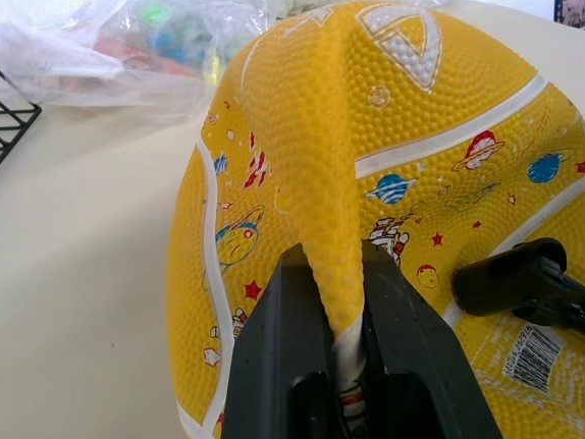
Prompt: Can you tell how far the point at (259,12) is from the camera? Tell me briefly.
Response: 46.7 cm, roughly.

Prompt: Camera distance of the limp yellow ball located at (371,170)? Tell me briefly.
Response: The limp yellow ball located at (371,170) sits about 9.3 cm away.

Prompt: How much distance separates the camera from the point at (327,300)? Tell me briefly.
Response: Roughly 6.5 cm from the viewpoint.

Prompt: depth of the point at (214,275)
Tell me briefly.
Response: 11.9 cm, roughly.

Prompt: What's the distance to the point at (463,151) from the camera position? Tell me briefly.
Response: Somewhere near 10.2 cm.

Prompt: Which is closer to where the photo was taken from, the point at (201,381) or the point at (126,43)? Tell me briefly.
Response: That would be the point at (201,381).

